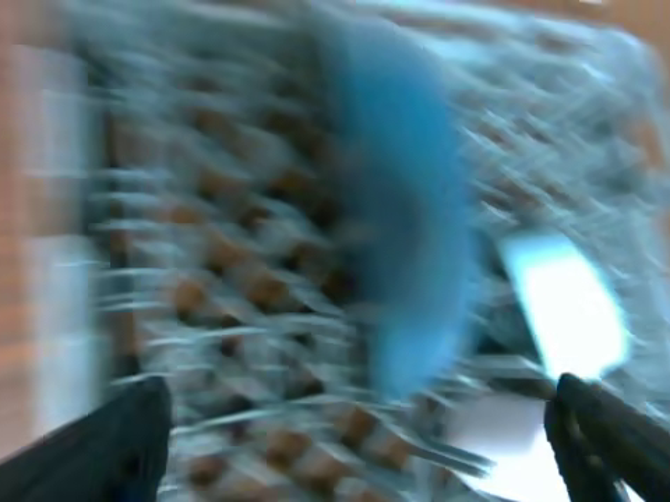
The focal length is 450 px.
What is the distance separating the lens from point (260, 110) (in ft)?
1.15

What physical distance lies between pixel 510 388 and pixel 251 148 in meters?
0.28

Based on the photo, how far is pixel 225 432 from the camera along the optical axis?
29.9cm

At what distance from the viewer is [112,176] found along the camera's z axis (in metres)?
0.32

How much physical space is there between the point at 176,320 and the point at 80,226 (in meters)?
0.09

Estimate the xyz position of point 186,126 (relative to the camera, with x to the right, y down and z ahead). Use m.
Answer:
(-0.108, -0.091, 0.335)

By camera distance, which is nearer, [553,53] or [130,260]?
[130,260]

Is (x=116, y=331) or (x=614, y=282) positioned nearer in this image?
(x=116, y=331)

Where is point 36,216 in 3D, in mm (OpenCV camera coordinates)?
(-193, -22, 299)

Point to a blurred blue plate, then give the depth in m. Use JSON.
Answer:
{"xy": [390, 209], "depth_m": 0.270}

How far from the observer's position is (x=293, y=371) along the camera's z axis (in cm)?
32.0

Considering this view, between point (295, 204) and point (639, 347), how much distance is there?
347 mm

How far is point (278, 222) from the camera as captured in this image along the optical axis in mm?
346

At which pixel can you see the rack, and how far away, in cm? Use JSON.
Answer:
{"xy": [189, 279], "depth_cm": 31.2}

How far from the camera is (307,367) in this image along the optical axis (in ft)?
1.06

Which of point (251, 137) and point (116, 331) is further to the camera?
point (251, 137)

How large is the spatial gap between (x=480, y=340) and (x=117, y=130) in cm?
32.0

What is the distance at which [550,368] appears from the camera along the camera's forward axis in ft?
1.22

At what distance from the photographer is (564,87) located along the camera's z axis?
1.493 ft
